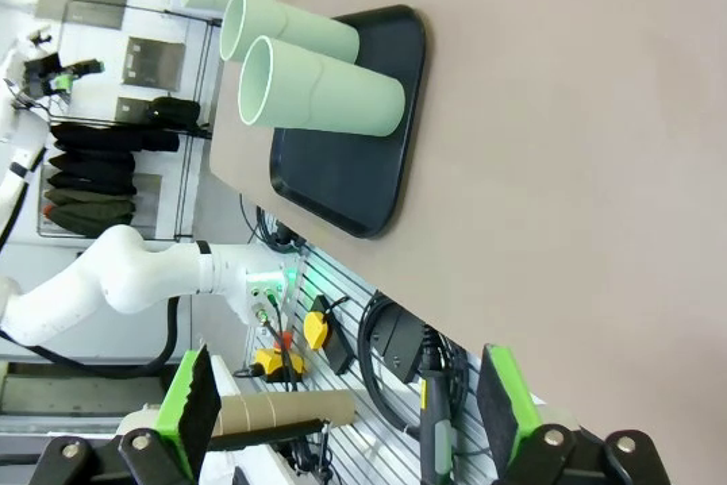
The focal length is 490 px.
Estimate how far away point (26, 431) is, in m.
3.46
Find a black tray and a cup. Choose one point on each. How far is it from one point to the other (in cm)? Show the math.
Black tray: at (342, 177), depth ≈ 61.1 cm
Cup: at (295, 87), depth ≈ 43.2 cm
Gap in the image plane ≈ 8.1 cm
Depth gap = 61.1 - 43.2 = 17.9 cm
Total distance = sqrt(gap in the image plane^2 + depth gap^2) = sqrt(8.1^2 + 17.9^2) = 19.6 cm
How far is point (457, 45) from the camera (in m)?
0.44
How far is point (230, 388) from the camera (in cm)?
116.8
